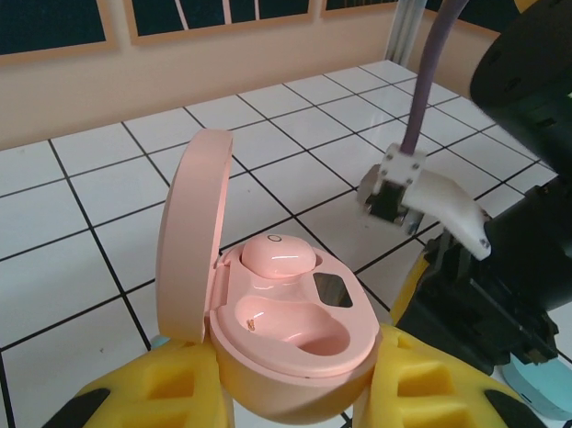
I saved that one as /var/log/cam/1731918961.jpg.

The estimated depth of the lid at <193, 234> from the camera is 2.6 in.
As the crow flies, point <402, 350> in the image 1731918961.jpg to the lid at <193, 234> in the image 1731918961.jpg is 1.9 in.
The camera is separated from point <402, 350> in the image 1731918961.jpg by 2.9 in.
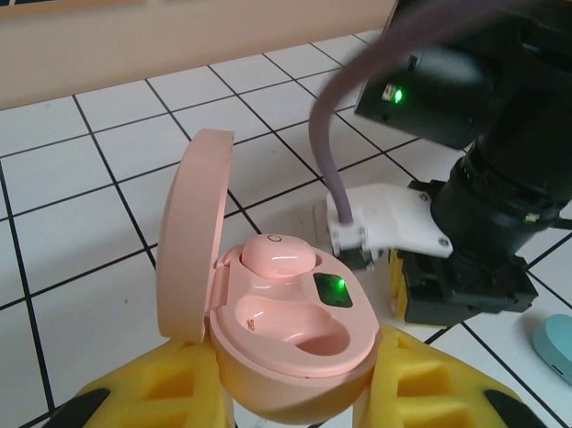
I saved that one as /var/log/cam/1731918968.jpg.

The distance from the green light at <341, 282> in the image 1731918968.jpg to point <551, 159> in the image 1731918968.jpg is 5.4 in.
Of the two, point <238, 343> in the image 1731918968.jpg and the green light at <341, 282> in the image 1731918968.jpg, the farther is the green light at <341, 282> in the image 1731918968.jpg.
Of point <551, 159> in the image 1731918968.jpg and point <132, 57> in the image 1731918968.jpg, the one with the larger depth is point <132, 57> in the image 1731918968.jpg.
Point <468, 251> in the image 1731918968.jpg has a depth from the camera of 8.5 in.
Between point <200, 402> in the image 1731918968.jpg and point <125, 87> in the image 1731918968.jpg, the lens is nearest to point <200, 402> in the image 1731918968.jpg.
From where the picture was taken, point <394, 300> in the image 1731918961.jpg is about 14.0 in away.
